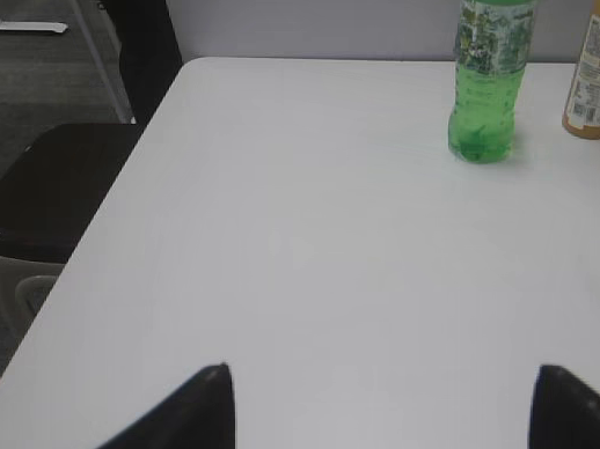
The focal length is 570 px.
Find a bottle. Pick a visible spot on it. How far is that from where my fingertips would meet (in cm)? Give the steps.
Where the fingertips would meet: at (381, 410), depth ≈ 12.0 cm
Bottle: at (497, 23), depth ≈ 45.7 cm
Ahead = object depth - fingertip depth = 45.7 - 12.0 = 33.7 cm
Right of the fingertips ≈ 9.9 cm
Down from the fingertips ≈ -21.9 cm
Total distance = sqrt(ahead^2 + right^2 + down^2) = sqrt(33.7^2 + 9.9^2 + (-21.9)^2) = 41.4 cm
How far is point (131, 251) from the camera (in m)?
0.472
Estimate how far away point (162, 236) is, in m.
0.485
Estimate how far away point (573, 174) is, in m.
0.533
